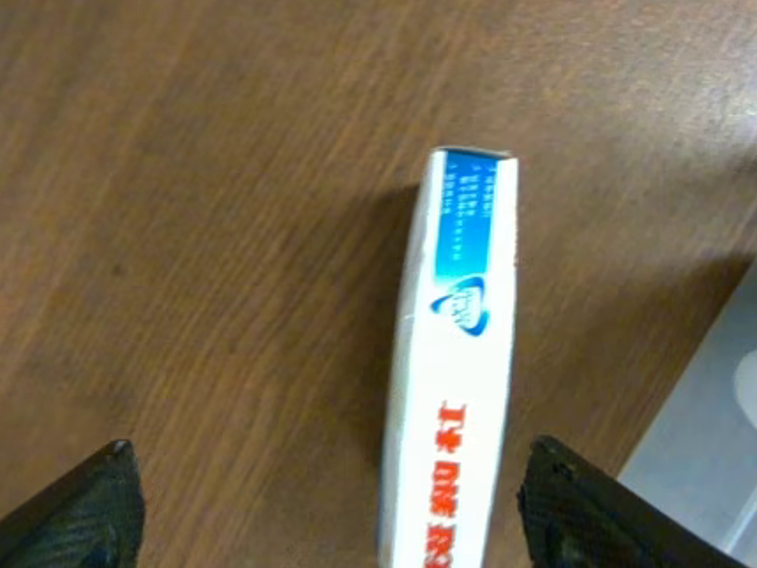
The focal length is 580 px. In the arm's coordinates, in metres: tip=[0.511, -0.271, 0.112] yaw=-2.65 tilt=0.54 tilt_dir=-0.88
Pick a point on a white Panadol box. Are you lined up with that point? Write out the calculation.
White Panadol box: at (450, 373)
Spot straight below the gripper: (373, 381)
Error right in the image ≈ 0.024 m
Error up in the image ≈ 0.009 m
Image right, in the arm's axes = (cos(yaw), sin(yaw)) = (cos(-2.65), sin(-2.65)) = (-0.882, -0.472)
Image up, in the arm's axes = (-sin(yaw), cos(yaw)) = (0.472, -0.882)
Move = error right · image right + error up · image up = 0.024 · (-0.882, -0.472) + 0.009 · (0.472, -0.882) = (-0.017, -0.019) m
Goal = tip + move = (0.511, -0.271) + (-0.017, -0.019) = (0.494, -0.290) m
Distance to move = √((-0.017)² + (-0.019)²) = 0.025 m
Lined up (within 0.02 m)? 0.025 ≥ 0.02, so no
